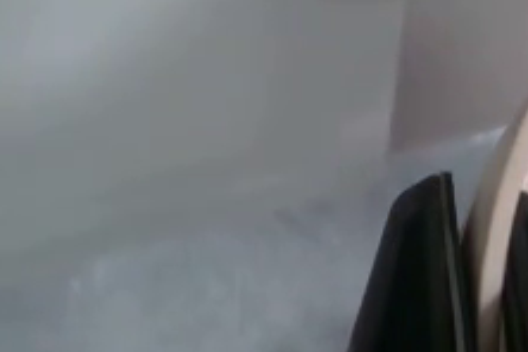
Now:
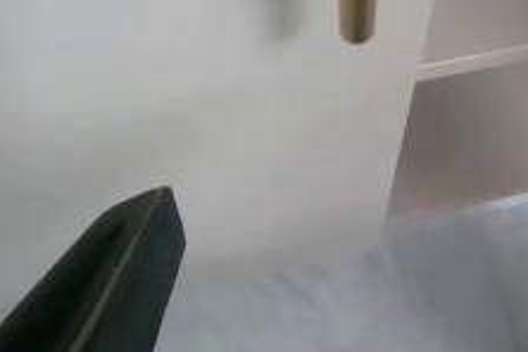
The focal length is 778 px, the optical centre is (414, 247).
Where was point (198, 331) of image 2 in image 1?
[199, 274]
